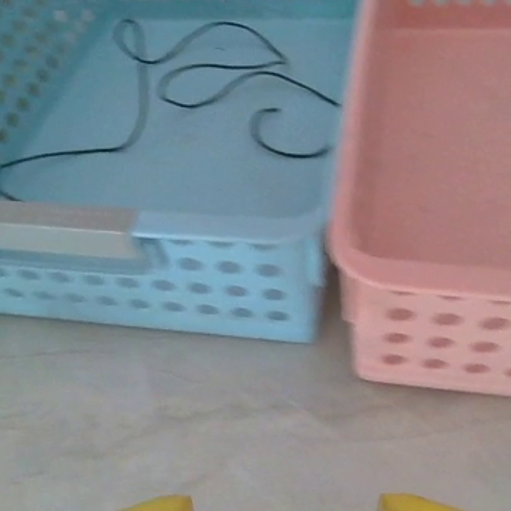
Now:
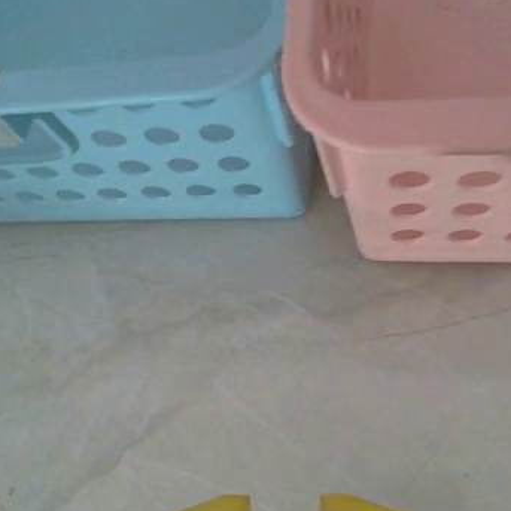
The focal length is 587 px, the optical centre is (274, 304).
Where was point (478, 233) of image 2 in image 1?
[445, 362]
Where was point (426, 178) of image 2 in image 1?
[413, 314]
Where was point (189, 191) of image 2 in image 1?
[233, 312]
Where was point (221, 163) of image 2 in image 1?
[264, 293]
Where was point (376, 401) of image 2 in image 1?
[360, 487]
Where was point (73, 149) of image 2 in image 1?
[160, 268]
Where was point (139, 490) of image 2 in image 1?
out of view
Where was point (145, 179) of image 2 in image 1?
[204, 298]
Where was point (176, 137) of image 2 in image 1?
[239, 270]
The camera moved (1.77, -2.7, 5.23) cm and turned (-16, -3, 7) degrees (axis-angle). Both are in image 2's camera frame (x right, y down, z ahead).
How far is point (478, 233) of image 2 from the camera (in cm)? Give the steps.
Match in image 1: (445, 362)
Lens distortion: small
Corrected for the turn = (445, 362) rotated by (16, 3, -7) degrees = (478, 172)
Parallax in y = 172 - 233 = -61 px
Pixels from centre = 172 - 304 = -132 px
Depth = (focal length * move down - pixels from centre * move ahead) / parallax = (587 * (-2.7) - (-132) * 5.23) / (-61) = (-1584.9 - (-690.36)) / (-61) = -894.54 / (-61) = 14.7 cm
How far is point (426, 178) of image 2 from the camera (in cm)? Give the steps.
Match in image 1: (413, 314)
Lens distortion: small
Corrected for the turn = (413, 314) rotated by (16, 3, -7) degrees = (442, 125)
Parallax in y = 125 - 178 = -53 px
Pixels from centre = 125 - 304 = -179 px
Depth = (focal length * move down - pixels from centre * move ahead) / parallax = (587 * (-2.7) - (-179) * 5.23) / (-53) = (-1584.9 - (-936.17)) / (-53) = -648.73 / (-53) = 12.2 cm
